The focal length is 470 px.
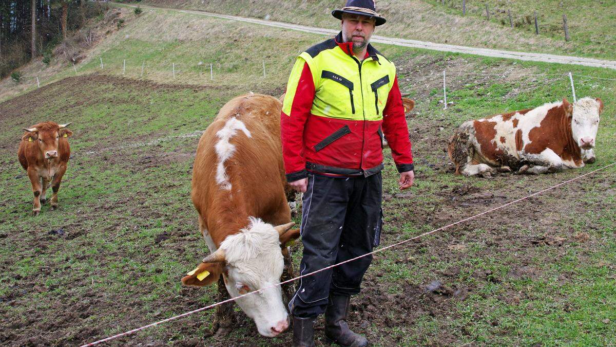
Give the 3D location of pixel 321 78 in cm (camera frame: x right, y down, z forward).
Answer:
(10, -70, 349)

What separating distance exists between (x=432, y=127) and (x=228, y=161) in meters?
8.62

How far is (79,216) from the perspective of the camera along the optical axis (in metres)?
8.95

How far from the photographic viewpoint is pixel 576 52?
747 inches

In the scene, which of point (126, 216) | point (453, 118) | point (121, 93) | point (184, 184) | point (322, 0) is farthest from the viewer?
point (322, 0)

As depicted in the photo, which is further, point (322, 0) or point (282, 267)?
point (322, 0)

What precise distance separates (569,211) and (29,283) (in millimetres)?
6884

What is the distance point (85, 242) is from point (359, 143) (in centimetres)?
548

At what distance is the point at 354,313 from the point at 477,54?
1706cm

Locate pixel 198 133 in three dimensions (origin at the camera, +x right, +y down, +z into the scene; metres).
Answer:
(-3.81, -1.39, 16.38)

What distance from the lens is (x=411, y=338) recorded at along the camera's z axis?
12.6 feet

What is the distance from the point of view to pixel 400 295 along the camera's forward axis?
4562 millimetres

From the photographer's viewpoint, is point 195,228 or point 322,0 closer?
point 195,228

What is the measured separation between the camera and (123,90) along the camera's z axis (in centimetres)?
2883

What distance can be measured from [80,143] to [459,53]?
15.1 metres

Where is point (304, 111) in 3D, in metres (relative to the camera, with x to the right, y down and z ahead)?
(-0.03, -0.46, 3.49)

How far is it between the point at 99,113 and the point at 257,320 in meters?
22.6

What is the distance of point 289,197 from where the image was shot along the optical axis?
6.34 meters

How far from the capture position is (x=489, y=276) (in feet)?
15.2

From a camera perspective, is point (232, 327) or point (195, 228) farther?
point (195, 228)

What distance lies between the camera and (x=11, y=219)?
30.8ft

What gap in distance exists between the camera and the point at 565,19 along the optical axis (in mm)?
22391

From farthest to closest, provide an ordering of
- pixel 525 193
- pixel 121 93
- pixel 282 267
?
1. pixel 121 93
2. pixel 525 193
3. pixel 282 267
